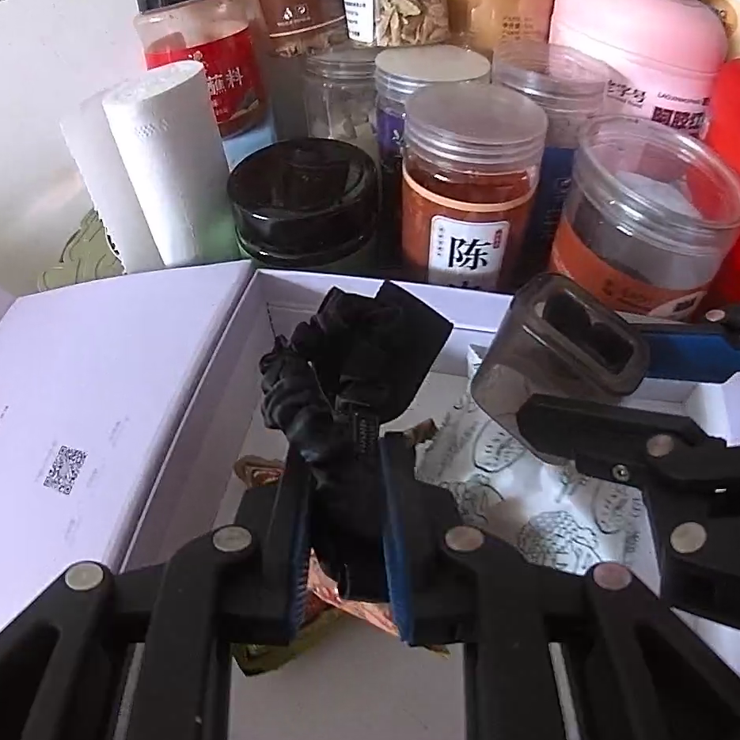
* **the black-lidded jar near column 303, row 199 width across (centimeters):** 8
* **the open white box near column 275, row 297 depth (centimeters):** 25
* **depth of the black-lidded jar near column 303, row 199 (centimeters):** 24
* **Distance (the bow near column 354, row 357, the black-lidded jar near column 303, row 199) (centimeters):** 13
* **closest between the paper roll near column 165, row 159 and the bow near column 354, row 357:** bow
